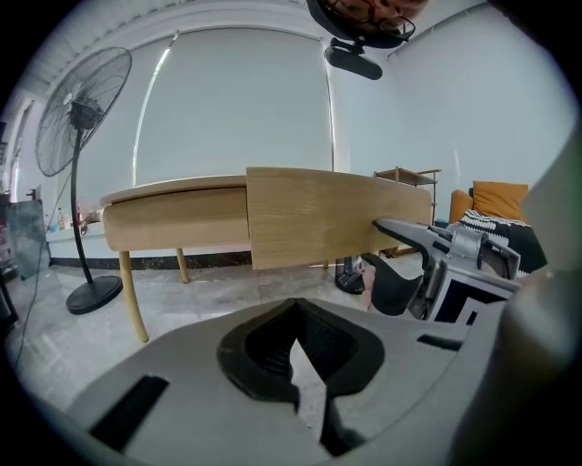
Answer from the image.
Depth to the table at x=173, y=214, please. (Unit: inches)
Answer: 9.1in
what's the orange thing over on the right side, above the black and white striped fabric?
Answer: that's a cushion.
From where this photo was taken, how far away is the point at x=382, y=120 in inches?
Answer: 39.3in
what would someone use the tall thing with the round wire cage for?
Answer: blowing air to cool the room
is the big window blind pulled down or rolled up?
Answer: it's pulled down, covering the window.
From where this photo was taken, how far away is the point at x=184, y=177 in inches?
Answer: 33.4in
